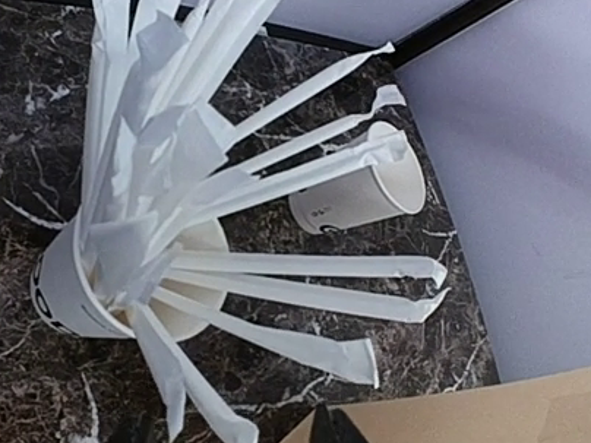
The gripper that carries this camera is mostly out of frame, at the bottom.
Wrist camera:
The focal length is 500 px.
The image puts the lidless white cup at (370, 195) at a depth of 16.1 inches.
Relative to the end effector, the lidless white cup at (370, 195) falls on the right.
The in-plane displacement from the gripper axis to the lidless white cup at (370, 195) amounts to 4.7 inches to the right and 3.9 inches down.
